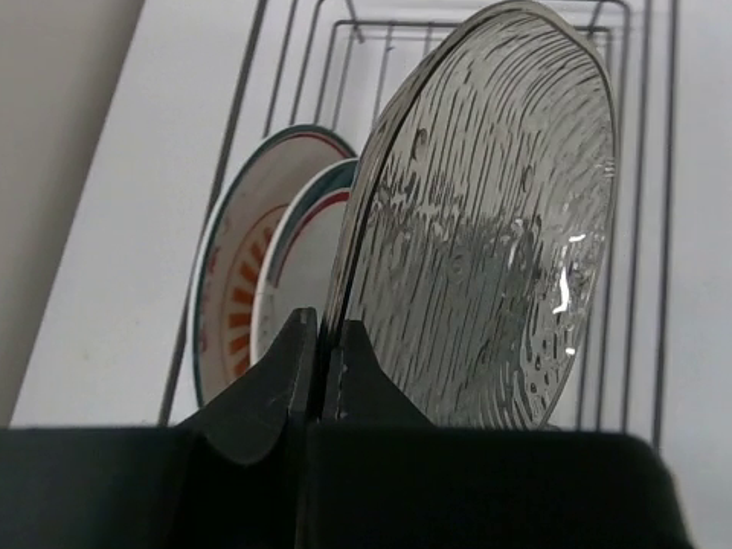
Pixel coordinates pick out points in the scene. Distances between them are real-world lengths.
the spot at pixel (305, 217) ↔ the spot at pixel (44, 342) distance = 11.7 inches
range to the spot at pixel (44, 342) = 18.5 inches
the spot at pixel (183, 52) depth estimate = 20.2 inches
